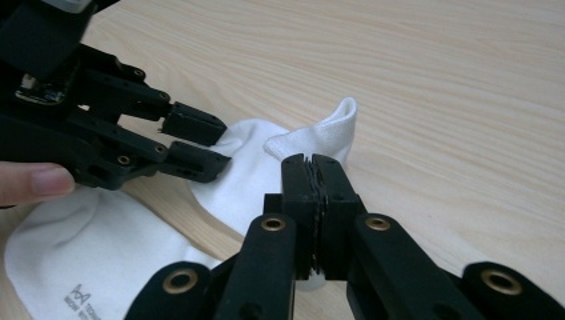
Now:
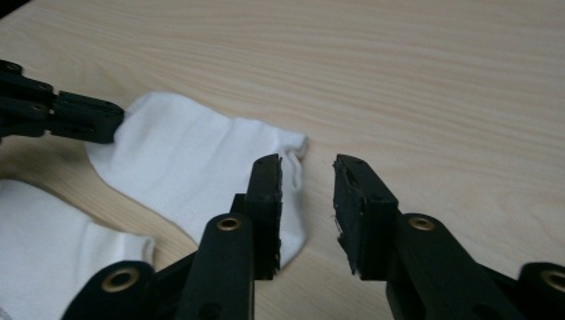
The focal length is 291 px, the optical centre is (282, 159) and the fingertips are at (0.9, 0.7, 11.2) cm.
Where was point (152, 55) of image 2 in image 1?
[238, 72]
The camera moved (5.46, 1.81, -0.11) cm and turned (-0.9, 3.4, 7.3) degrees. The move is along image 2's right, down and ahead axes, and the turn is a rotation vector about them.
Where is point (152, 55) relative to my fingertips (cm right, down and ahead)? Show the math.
Same point in image 1: (238, 72)
Lens distortion: small
Without the rotation = (238, 72) rotated by (0.9, -3.4, -7.3) degrees = (209, 73)
Disparity in x = 209 - 152 = 57 px
Pixels from centre = 209 - 282 = -73 px
Depth = (focal length * move right - pixels from centre * move ahead) / disparity = (291 * 5.46 - (-73) * (-0.11)) / 57 = (1588.86 - 8.03) / 57 = 1580.83 / 57 = 27.7 cm
Right of the camera = (x - centre x) * depth / focal length = (152 - 282) * 27.7 / 291 = -12.4 cm
Down from the camera = (y - centre y) * depth / focal length = (55 - 159) * 27.7 / 291 = -9.9 cm
Offset = (right, down, depth) - fingertips = (-12.4, -9.9, 27.7) - (0.9, 0.7, 11.2) = (-13.3, -10.6, 16.5) cm
Would the fingertips close on that exact spot? no
